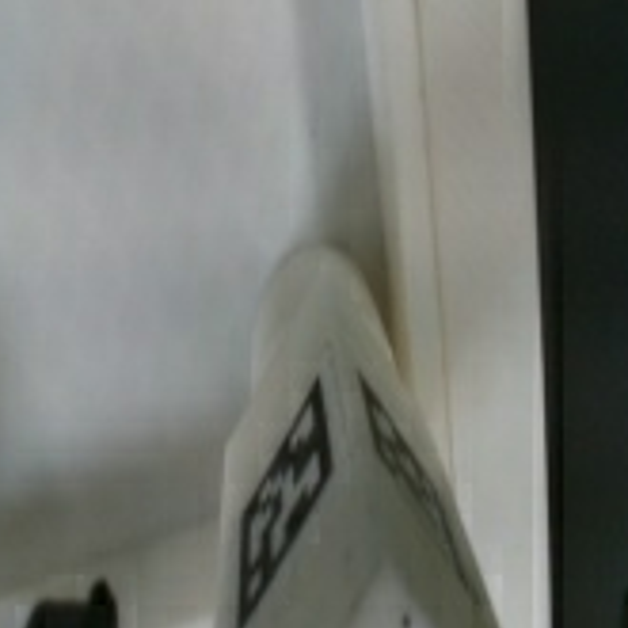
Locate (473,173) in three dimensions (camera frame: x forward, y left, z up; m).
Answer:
(0.121, -0.032, 0.016)

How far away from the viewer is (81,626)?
79 millimetres

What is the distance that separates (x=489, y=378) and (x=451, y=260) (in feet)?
0.059

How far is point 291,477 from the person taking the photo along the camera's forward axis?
3.71 inches

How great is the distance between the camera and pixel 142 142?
0.142 meters

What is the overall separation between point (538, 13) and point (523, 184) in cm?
3.7

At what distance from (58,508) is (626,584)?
16.1 centimetres

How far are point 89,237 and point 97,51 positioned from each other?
2.5 centimetres

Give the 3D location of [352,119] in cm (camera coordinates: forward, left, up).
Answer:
(14.5, -0.9, 2.6)

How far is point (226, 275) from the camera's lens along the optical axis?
0.150 m

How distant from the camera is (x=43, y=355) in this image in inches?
5.88

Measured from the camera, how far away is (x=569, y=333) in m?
0.161

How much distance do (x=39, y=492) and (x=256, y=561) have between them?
0.292ft

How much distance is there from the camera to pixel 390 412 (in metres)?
0.091

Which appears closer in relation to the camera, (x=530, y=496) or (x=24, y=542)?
(x=530, y=496)

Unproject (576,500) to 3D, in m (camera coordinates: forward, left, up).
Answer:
(0.171, -0.075, -0.030)

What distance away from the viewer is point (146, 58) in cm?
13.9

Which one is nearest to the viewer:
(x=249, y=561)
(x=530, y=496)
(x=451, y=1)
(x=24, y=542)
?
(x=249, y=561)

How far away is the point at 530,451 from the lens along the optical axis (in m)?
0.133

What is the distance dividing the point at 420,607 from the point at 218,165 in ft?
0.313

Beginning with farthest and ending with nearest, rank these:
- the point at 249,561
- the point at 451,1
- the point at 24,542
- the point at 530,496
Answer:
1. the point at 24,542
2. the point at 530,496
3. the point at 451,1
4. the point at 249,561
